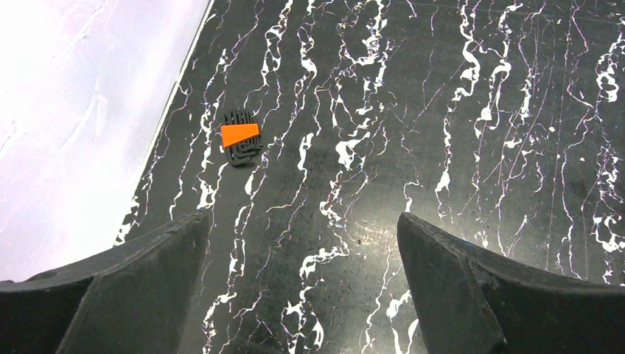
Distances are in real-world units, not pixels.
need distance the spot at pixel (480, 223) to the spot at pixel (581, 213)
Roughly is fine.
0.12m
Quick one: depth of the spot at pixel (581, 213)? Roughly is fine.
0.37m
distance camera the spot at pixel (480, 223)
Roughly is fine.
0.37m
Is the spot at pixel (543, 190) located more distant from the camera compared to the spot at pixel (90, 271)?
Yep
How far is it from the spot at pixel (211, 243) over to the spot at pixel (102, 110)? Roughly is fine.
0.21m
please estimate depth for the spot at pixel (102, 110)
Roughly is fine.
0.38m
